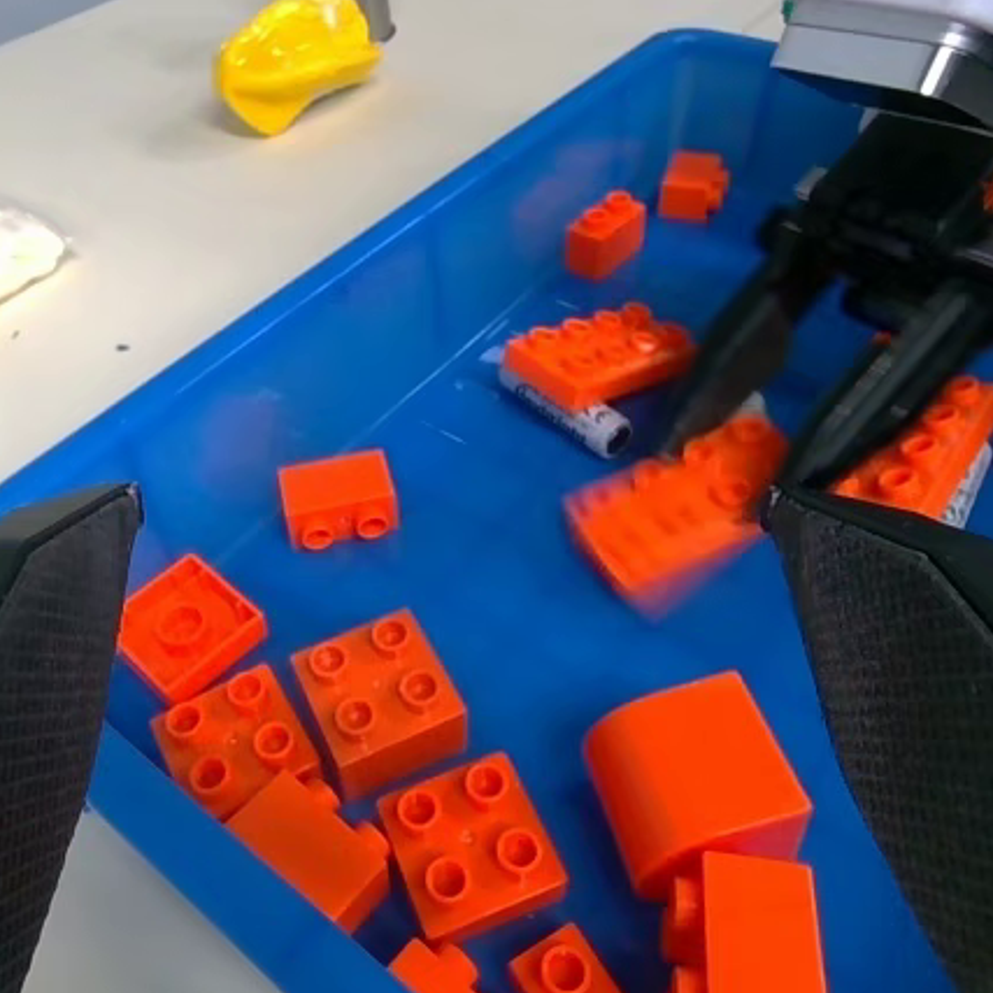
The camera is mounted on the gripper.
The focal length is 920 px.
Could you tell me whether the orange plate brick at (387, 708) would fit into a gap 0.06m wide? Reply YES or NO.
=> YES
